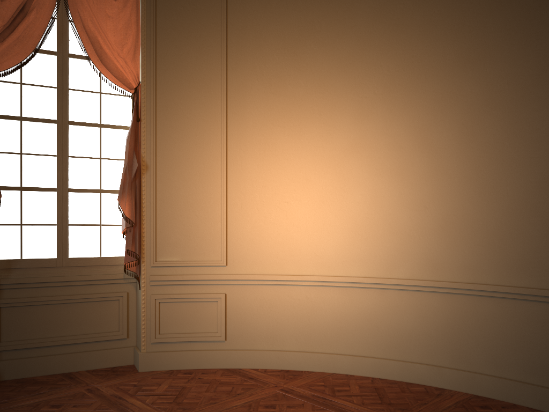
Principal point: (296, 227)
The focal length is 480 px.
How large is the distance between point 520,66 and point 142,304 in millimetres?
3774

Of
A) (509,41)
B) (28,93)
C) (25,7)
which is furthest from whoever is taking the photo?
(28,93)

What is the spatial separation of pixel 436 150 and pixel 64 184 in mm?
3340

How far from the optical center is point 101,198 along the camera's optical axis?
14.8 ft

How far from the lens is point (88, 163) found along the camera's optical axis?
447cm

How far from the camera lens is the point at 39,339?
4.27 metres

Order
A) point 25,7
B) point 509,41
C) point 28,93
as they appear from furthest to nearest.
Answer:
point 28,93 → point 25,7 → point 509,41

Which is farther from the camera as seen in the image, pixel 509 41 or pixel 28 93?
pixel 28 93

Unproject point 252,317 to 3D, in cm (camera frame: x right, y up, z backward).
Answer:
(-42, -85, -452)

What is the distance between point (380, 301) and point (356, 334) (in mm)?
379

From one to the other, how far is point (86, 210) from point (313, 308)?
7.62 ft

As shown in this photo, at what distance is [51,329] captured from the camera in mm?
4334

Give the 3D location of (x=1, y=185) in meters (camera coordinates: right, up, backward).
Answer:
(-2.57, 0.37, -4.16)

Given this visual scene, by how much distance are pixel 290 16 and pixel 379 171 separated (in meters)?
1.70

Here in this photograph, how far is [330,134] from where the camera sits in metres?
4.39

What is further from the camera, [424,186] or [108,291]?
[108,291]

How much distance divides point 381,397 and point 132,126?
318 cm

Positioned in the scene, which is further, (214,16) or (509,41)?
(214,16)

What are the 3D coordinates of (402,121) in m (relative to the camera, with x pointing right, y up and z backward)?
(0.93, 0.93, -4.15)

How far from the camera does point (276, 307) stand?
4500 mm

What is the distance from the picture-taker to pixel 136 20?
4.43 m

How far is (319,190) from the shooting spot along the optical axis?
442 cm

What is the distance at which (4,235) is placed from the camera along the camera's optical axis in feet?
13.7
